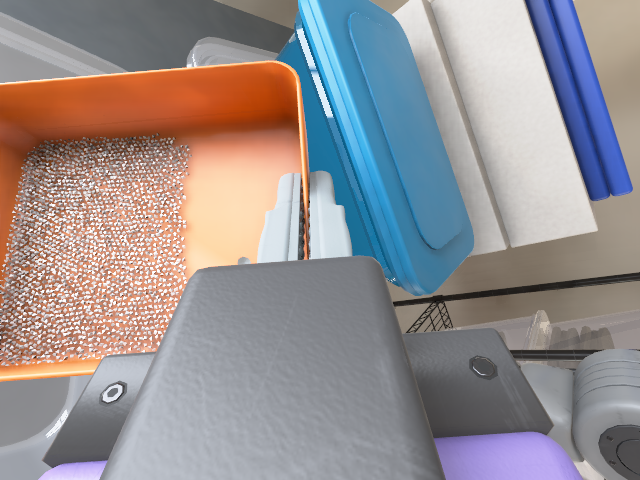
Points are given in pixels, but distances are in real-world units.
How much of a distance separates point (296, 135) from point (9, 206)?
0.572 feet

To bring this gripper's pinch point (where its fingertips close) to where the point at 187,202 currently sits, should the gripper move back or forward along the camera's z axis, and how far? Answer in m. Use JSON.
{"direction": "forward", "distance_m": 0.023}

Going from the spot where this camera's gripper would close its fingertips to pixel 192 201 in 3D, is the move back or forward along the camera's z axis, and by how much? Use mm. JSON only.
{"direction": "forward", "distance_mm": 23}

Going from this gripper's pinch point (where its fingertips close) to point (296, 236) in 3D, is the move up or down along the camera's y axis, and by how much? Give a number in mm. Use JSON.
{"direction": "down", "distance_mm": 26}

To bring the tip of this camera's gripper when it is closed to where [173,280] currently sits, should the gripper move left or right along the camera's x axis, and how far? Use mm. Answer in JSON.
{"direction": "left", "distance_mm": 75}

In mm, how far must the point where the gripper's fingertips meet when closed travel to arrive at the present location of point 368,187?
80

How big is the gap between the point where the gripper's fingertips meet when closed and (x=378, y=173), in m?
0.080

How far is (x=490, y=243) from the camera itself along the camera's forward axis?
0.368 meters

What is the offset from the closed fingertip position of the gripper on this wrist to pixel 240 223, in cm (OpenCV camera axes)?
(-3.9, 1.8, 1.9)

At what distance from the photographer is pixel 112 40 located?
33.6cm

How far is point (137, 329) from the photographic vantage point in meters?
0.169

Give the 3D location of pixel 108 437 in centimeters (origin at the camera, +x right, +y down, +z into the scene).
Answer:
(-3.4, 3.2, 5.2)

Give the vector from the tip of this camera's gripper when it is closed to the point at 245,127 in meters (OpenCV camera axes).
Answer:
(-0.040, -0.043, 0.033)

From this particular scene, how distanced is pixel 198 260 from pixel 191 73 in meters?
0.097

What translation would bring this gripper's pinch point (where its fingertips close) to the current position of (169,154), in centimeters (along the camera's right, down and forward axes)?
(-8.6, -2.5, 2.9)

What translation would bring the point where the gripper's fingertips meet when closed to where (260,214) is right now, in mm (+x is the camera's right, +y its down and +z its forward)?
(-28, 13, 20)

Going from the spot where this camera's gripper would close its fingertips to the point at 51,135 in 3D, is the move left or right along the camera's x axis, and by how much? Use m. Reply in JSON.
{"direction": "left", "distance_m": 0.160}

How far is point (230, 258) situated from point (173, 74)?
98mm

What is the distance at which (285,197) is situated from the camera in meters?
0.139

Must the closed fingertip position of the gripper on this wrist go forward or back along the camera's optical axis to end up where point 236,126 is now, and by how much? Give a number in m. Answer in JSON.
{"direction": "forward", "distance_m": 0.033}
